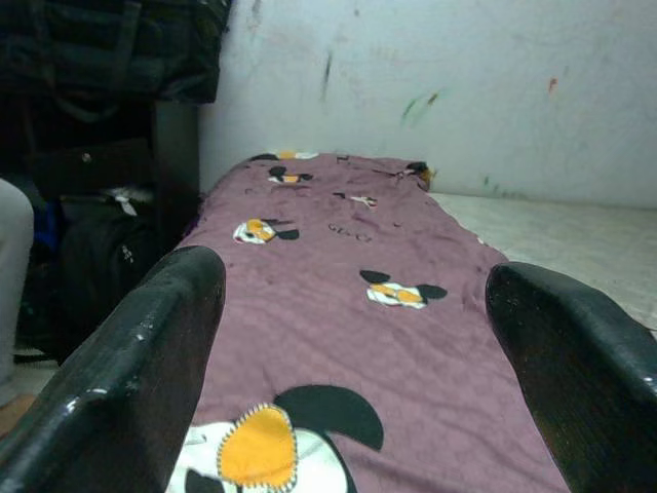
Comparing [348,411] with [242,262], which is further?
[242,262]

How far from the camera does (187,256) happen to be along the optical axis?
90 millimetres

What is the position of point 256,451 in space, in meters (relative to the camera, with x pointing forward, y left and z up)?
(0.342, 0.060, -0.169)

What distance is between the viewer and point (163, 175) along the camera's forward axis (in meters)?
1.048

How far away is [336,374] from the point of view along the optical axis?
0.448m

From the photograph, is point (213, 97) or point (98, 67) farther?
point (213, 97)

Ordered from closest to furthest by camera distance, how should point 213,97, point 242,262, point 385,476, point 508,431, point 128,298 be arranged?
point 128,298 → point 385,476 → point 508,431 → point 242,262 → point 213,97

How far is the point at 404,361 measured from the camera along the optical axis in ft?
1.568

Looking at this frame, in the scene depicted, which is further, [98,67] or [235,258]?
[98,67]

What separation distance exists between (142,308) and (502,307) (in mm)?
75

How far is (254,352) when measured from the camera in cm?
47.3

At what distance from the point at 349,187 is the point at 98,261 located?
25.42 inches

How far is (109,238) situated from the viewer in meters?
0.913

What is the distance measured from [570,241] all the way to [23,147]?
1.338m

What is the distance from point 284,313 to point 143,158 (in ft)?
2.123

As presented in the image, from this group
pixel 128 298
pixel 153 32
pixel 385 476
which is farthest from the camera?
pixel 153 32

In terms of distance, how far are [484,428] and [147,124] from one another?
922 mm

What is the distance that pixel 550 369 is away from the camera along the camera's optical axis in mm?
74

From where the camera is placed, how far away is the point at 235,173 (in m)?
1.213

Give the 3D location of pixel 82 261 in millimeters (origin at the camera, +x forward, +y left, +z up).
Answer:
(879, 519, -34)

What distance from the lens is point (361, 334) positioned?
52.6cm

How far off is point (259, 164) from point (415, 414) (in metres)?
0.981

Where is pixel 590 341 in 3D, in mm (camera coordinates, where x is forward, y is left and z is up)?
(64, -40, -15)
